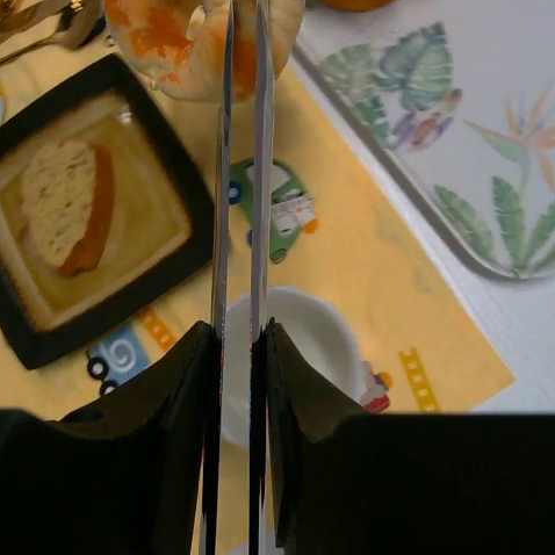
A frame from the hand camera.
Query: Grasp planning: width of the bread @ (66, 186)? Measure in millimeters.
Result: A gripper closing on the bread @ (66, 186) needs an opening of about 71 mm.
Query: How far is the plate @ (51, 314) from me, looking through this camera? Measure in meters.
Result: In this image, the depth of the plate @ (51, 314) is roughly 0.362 m.
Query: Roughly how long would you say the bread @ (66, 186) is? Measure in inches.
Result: The real-world length of the bread @ (66, 186) comes to approximately 4.2 in.
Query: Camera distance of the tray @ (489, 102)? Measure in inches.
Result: The distance from the camera to the tray @ (489, 102) is 12.8 in.
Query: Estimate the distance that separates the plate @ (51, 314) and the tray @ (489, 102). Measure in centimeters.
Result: The direct distance between the plate @ (51, 314) and the tray @ (489, 102) works out to 36.8 cm.
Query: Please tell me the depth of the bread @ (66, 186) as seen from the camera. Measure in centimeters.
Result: The camera is separated from the bread @ (66, 186) by 35.4 cm.
